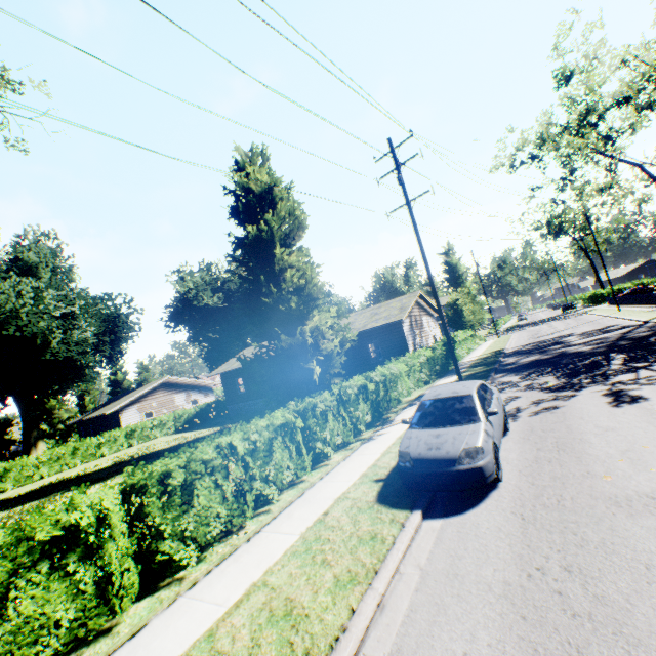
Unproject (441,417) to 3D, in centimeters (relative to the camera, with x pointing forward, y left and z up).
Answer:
(751, -259, -205)

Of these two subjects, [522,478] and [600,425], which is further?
[600,425]

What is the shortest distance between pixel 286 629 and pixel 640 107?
37.1 m

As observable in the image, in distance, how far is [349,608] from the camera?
163 inches

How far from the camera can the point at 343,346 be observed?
23.3 meters

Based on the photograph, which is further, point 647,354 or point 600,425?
point 647,354

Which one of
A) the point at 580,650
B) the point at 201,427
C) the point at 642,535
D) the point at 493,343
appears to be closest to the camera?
the point at 580,650

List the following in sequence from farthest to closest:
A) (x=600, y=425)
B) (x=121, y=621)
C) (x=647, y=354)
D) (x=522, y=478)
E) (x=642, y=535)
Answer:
(x=647, y=354)
(x=600, y=425)
(x=522, y=478)
(x=121, y=621)
(x=642, y=535)

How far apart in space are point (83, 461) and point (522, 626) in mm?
32835

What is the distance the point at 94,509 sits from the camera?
527 centimetres

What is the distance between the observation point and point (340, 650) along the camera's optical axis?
3.57 meters

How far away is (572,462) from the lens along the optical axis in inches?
254

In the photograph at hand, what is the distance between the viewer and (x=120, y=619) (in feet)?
17.4

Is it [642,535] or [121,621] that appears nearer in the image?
[642,535]

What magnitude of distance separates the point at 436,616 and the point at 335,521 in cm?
284

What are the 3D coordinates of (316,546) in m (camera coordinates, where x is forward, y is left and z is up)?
(5.70, 0.20, -3.80)

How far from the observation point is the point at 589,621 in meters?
3.28

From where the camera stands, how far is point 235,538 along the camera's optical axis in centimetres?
700

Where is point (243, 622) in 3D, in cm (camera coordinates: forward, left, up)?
(436, 112, -392)

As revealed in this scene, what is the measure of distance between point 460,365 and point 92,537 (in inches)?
953

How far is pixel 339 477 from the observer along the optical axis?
8.67m

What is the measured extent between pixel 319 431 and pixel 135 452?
67.1 ft

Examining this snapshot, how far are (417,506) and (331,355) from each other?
15609 millimetres
